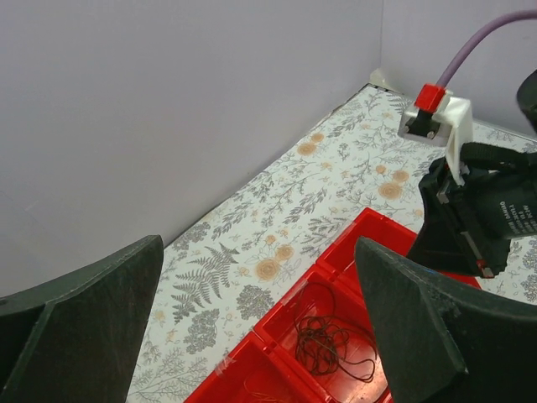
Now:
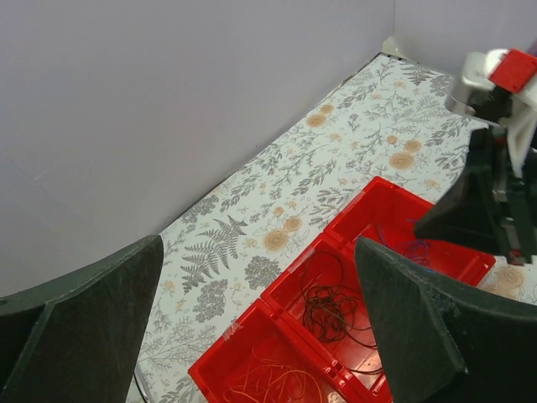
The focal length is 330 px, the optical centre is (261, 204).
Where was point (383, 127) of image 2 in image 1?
[372, 156]
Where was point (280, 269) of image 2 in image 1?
[272, 298]
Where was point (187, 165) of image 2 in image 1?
[180, 193]
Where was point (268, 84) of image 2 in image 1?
[261, 114]
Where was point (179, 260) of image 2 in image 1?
[169, 289]
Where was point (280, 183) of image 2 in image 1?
[272, 211]
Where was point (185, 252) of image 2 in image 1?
[176, 280]
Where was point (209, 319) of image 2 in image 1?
[200, 350]
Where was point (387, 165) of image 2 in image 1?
[376, 195]
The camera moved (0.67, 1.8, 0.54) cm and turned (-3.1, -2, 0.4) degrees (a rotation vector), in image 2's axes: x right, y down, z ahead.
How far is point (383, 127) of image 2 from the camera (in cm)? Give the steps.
Match in image 1: (372, 156)
Lens distortion: small
With the camera's turn undone = (372, 156) rotated by (3.1, 2, -0.4) degrees = (386, 136)
Shift in y = 136 - 127 = 9 px, too small to triangulate
Depth ~ 63.4 cm
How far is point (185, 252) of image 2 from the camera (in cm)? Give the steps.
Match in image 1: (176, 280)
Lens distortion: small
With the camera's turn undone = (176, 280) rotated by (3.1, 2, -0.4) degrees = (189, 261)
Shift in y = 261 - 252 = 9 px, too small to triangulate
Depth ~ 58.1 cm
